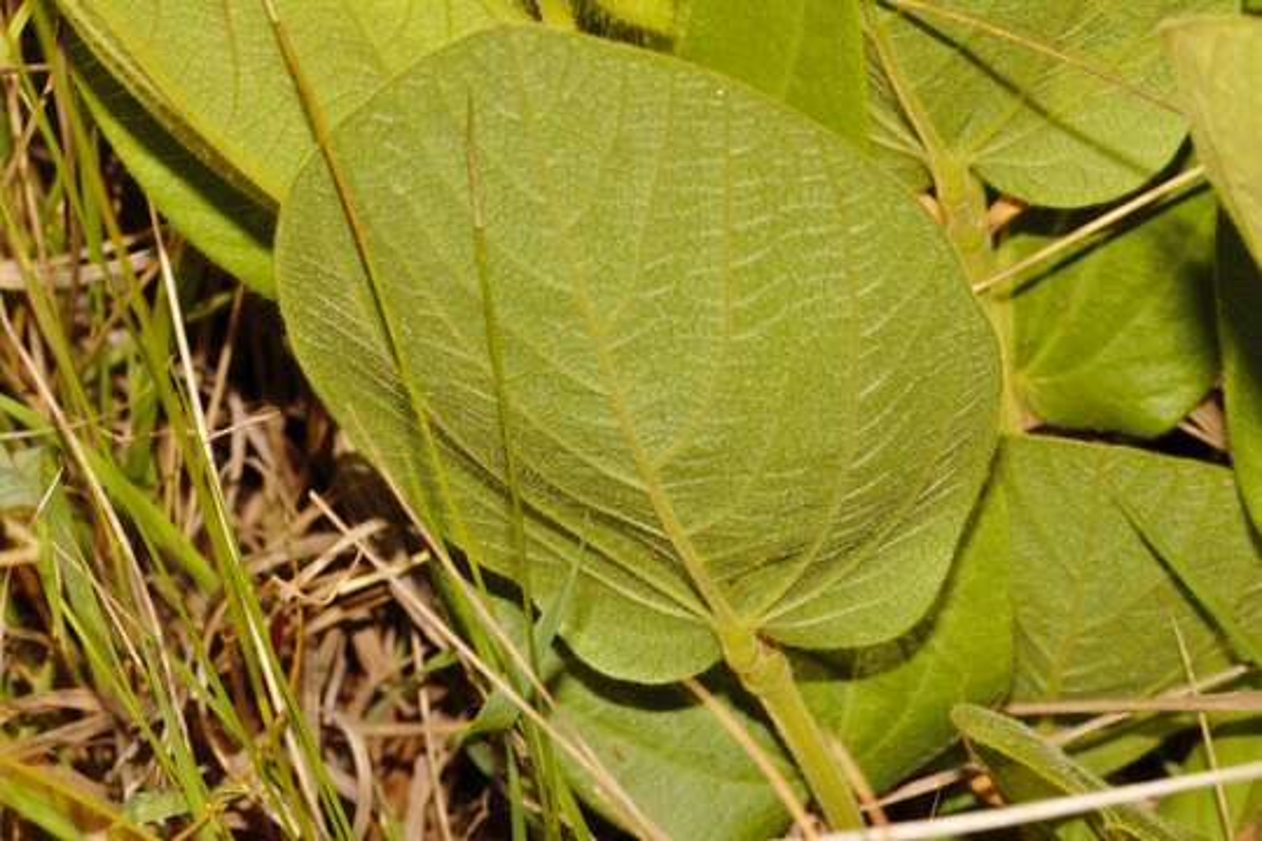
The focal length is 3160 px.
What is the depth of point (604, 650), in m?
0.38
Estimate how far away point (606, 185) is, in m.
0.33
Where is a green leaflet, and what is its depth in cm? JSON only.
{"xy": [650, 344], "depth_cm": 33.8}
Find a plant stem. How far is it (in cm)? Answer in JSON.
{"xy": [978, 267], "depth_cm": 39.5}
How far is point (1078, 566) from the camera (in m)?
0.39
